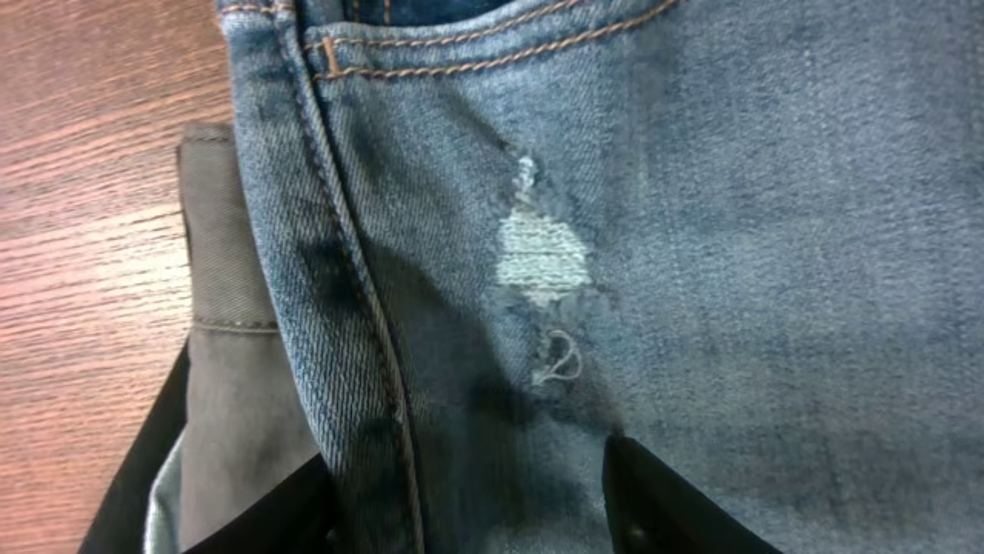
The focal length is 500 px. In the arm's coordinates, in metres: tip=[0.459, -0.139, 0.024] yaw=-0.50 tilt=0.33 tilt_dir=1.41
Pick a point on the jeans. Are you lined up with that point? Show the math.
Jeans: pixel (738, 231)
Spot straight below the gripper: (491, 438)
Offset right in the image: about 0.045 m
Offset up in the image: about 0.043 m
Image right, in the arm's axes = (cos(yaw), sin(yaw)) = (cos(-0.50), sin(-0.50)) = (0.878, -0.479)
Image up, in the arm's axes = (-sin(yaw), cos(yaw)) = (0.479, 0.878)
Move = offset right * image right + offset up * image up = 0.045 * (0.878, -0.479) + 0.043 * (0.479, 0.878) = (0.060, 0.016) m
Target = tip + move = (0.459, -0.139) + (0.060, 0.016) = (0.519, -0.123) m
Length of the move = sqrt(0.060^2 + 0.016^2) = 0.062 m
Lined up (within 0.02 m)? 0.062 >= 0.02, so no
